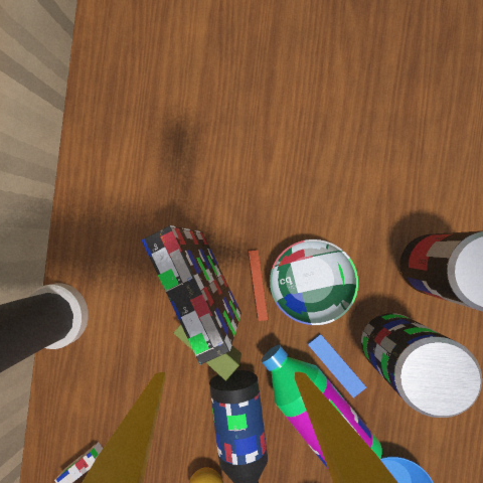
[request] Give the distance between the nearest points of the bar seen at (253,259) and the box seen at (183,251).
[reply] approximately 2.1 centimeters
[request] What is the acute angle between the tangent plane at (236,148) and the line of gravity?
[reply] approximately 90 degrees
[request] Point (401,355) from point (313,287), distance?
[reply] approximately 13.1 centimeters
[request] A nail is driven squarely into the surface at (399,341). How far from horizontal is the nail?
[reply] approximately 0 degrees
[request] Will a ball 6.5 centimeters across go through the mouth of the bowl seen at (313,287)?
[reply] yep
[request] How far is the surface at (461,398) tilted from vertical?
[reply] approximately 90 degrees
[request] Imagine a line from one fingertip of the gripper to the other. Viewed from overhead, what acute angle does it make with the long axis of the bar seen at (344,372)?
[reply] approximately 49 degrees
